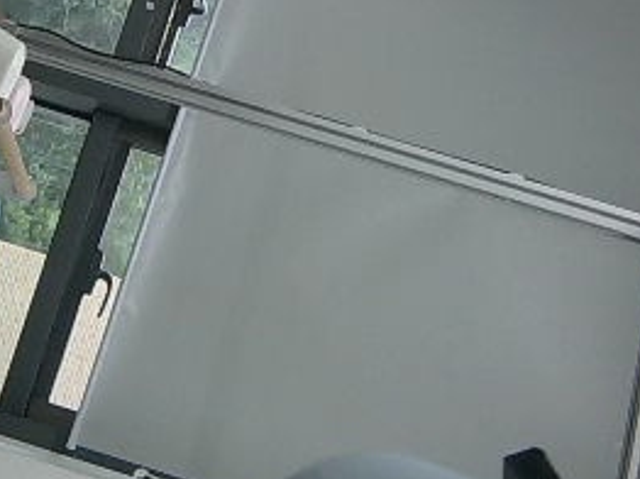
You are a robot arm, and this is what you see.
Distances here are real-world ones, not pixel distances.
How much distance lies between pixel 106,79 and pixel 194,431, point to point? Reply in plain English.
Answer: Taking depth into account, pixel 106,79 and pixel 194,431 are 1.4 m apart.
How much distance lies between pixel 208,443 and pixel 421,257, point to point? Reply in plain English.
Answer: Taking depth into account, pixel 208,443 and pixel 421,257 are 0.7 m apart.
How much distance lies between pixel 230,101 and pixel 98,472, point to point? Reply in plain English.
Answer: Taking depth into account, pixel 230,101 and pixel 98,472 are 1.2 m apart.
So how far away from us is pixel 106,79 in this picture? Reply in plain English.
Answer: The estimated depth of pixel 106,79 from the camera is 1.4 m.
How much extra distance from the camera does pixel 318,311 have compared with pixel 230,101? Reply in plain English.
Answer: The front-to-back separation from pixel 230,101 back to pixel 318,311 is 1.3 m.
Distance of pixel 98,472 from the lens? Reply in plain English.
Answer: From the lens, pixel 98,472 is about 2.4 m away.
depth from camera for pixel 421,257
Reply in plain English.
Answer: From the viewpoint of this photo, pixel 421,257 is 2.8 m away.
